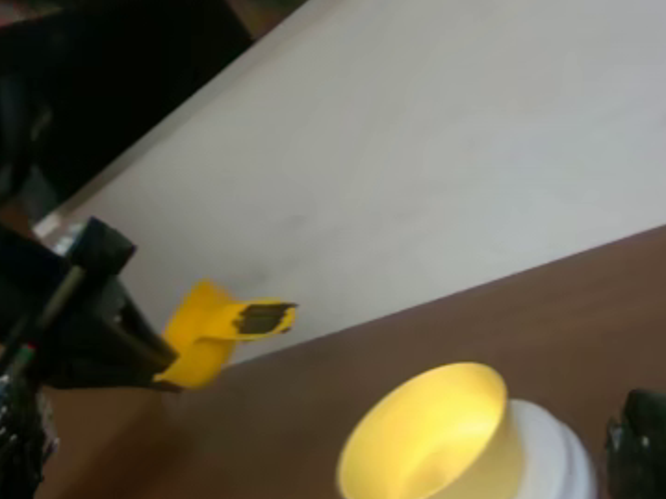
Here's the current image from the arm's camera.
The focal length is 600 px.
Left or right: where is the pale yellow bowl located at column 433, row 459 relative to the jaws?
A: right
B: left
A
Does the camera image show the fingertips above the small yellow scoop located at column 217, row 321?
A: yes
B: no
B
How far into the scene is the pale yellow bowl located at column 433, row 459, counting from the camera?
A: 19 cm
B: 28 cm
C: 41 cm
C
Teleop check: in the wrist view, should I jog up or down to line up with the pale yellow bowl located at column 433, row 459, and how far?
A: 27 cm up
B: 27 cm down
B
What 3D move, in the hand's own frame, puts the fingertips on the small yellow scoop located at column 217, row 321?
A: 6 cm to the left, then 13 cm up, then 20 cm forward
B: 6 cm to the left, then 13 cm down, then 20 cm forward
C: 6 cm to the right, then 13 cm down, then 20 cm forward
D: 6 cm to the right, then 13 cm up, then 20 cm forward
B
